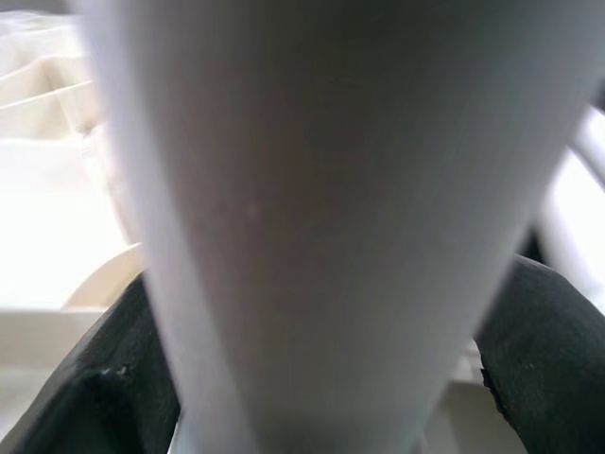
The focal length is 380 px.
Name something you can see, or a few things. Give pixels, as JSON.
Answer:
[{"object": "leg", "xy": [321, 190]}]

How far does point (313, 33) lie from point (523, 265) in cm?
5.8

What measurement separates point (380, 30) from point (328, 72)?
11mm

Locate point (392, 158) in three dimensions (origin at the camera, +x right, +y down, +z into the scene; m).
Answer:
(0.013, -0.009, 0.055)

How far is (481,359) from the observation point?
7.9 centimetres

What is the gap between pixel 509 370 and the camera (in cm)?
6.9

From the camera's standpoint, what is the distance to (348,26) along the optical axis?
0.224 ft

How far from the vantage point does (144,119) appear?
0.07m

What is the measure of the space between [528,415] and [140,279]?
7.3 centimetres

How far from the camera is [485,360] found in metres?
0.08

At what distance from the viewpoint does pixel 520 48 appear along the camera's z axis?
0.06 m

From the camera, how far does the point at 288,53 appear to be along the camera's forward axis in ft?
0.22

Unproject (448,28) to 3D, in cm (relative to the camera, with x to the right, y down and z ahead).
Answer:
(2.1, -2.8, 5.6)

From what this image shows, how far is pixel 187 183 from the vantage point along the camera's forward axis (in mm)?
57
